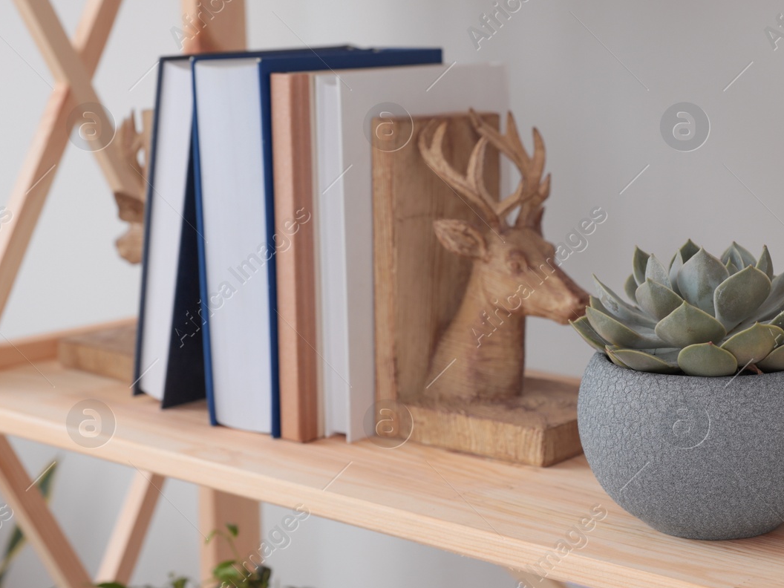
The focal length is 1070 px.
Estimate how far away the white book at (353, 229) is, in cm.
72.9
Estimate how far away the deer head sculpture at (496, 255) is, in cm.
73.0
